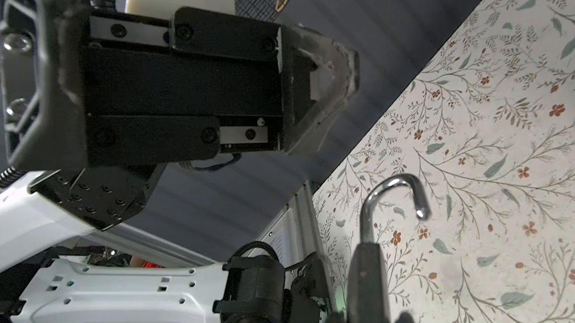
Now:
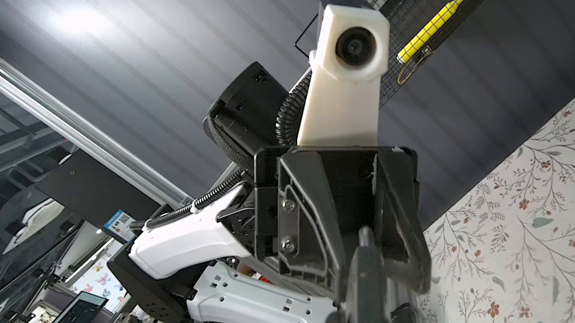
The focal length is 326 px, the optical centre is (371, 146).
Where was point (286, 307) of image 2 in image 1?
[161, 286]
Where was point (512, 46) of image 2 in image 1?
out of view
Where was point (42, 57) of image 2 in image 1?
out of view
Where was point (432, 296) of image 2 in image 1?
[339, 240]
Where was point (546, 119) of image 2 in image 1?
[434, 51]
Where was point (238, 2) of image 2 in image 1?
out of view
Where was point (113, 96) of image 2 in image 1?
out of view
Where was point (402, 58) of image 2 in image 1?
out of view
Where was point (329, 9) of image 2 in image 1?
moved
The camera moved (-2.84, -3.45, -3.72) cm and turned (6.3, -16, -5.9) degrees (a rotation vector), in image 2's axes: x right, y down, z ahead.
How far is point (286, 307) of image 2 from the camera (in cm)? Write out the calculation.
In image 1: (161, 286)
Lens distortion: small, but non-square pixels can throw off triangulation
Depth by eye ≈ 43.8 cm
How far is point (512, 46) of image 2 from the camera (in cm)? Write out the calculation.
In image 1: out of view, so can't triangulate
Depth by eye ≈ 61.3 cm
